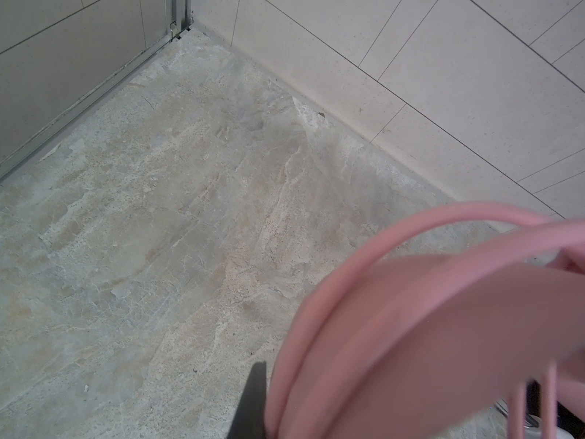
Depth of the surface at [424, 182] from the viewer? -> 0.493 m.
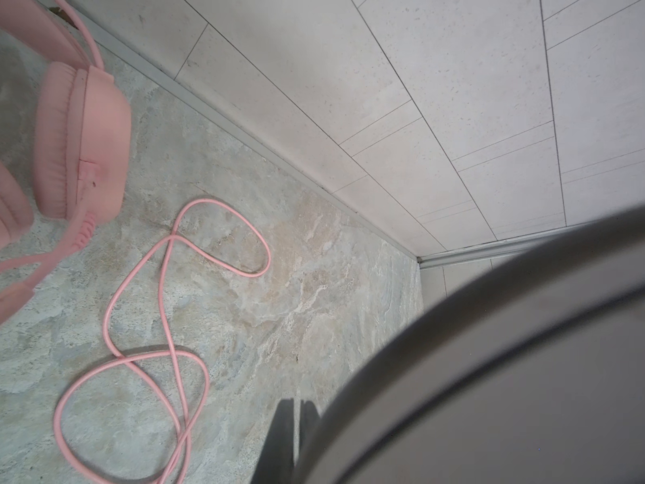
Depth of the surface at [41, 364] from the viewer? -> 0.176 m.
